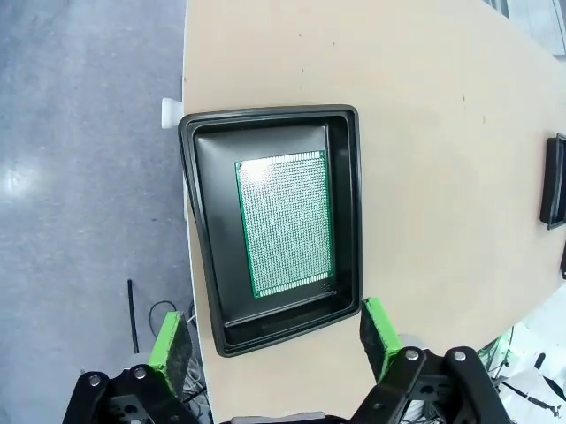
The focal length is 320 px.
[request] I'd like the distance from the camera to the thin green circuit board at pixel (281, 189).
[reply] I'd estimate 263 millimeters.
